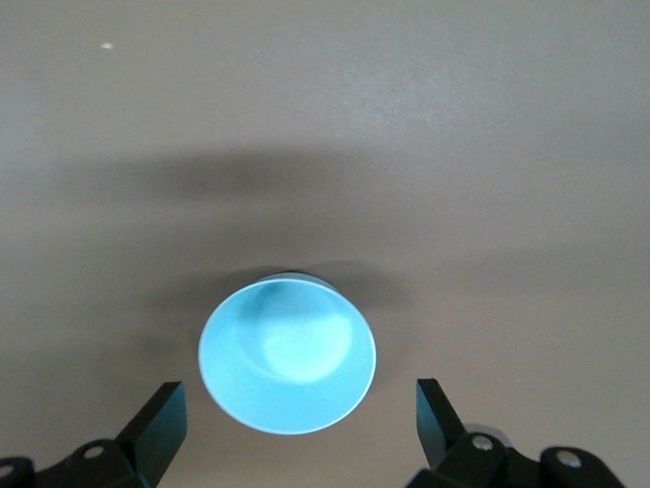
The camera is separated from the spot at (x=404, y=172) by 27.3cm.
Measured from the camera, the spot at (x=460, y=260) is 29.2cm away.
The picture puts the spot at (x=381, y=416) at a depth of 33.0cm.
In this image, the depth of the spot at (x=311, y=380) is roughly 31.3cm.
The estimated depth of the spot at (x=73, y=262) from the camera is 28.9cm.
